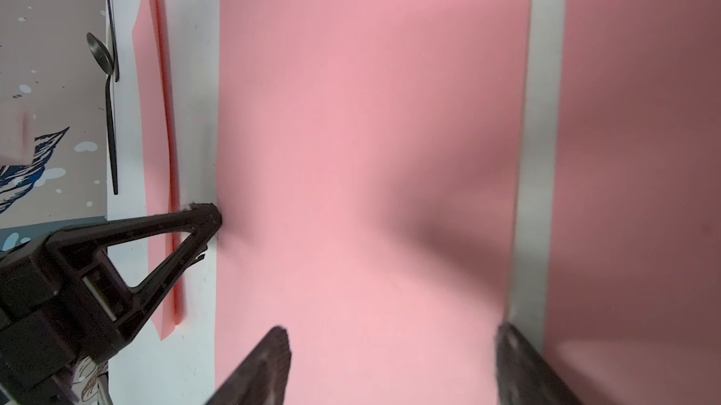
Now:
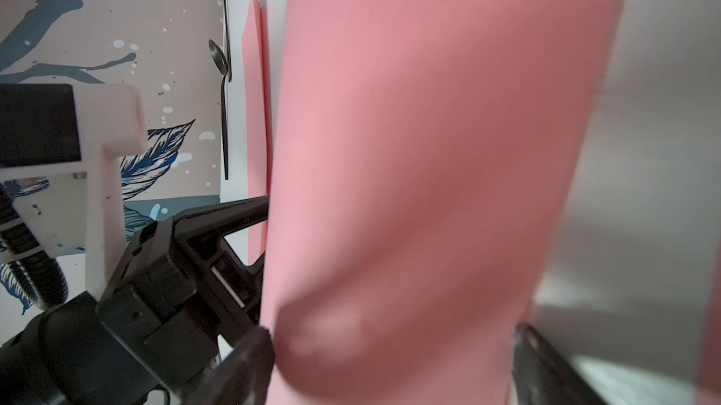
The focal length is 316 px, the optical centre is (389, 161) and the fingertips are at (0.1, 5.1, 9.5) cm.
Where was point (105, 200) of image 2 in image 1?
out of view
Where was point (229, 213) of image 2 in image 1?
[116, 226]
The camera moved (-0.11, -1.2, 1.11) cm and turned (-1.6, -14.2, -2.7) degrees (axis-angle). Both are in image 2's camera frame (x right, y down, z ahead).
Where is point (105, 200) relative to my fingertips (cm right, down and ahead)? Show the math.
Match in image 1: out of view, so can't triangulate
Estimated depth: about 13.6 cm
Right of the camera = (x - centre x) * depth / focal length = (105 - 389) * 13.6 / 316 = -12.2 cm
Down from the camera = (y - centre y) * depth / focal length = (200 - 161) * 13.6 / 316 = 1.7 cm
Offset = (right, down, depth) - fingertips = (-12.2, 1.7, 13.6) - (0.1, 5.1, 9.5) = (-12.3, -3.4, 4.1) cm
If I closed now, would that point be between the fingertips? no
